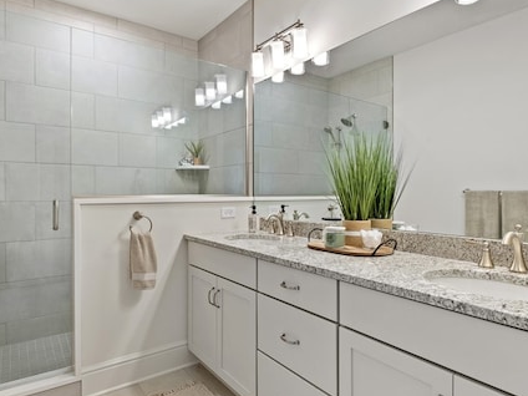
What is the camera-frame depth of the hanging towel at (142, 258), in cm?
210.0
